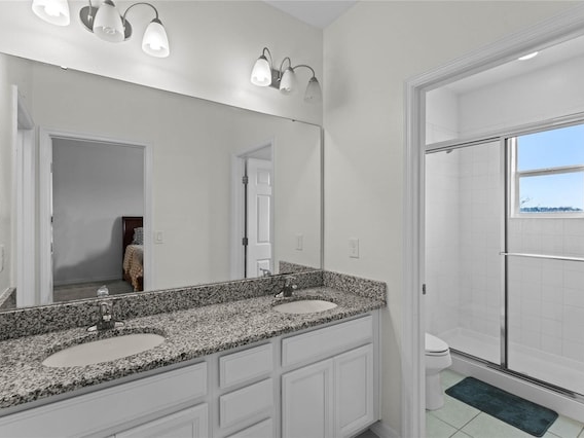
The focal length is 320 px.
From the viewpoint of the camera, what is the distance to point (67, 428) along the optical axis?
3.09ft

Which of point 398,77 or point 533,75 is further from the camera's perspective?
point 533,75

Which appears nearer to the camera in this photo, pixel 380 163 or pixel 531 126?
pixel 380 163

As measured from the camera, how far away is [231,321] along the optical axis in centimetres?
147

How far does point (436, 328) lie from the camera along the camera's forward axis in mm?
3211

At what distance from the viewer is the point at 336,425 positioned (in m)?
1.63

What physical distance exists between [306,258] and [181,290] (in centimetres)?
87

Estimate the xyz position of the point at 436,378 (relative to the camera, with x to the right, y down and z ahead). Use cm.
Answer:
(98, 109, 221)

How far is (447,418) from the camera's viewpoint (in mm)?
2085

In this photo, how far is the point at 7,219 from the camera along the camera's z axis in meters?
1.28

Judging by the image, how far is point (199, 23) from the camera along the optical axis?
1.77 meters

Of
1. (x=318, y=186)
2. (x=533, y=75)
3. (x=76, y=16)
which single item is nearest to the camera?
(x=76, y=16)

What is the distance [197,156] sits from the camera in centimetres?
178

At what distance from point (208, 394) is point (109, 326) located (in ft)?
1.66

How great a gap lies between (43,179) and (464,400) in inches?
112

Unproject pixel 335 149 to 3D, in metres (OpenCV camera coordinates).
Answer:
(0.29, -0.46, 2.17)

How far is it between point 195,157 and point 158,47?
1.79 ft

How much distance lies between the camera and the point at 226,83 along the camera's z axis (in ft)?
6.15

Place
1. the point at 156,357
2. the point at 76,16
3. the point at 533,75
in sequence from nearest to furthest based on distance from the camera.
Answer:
the point at 156,357 → the point at 76,16 → the point at 533,75

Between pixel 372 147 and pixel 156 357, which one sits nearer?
pixel 156 357

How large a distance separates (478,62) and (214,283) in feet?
5.55

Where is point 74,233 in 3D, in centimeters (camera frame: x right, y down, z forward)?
(-100, 7, 148)

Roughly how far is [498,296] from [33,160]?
3.71 meters
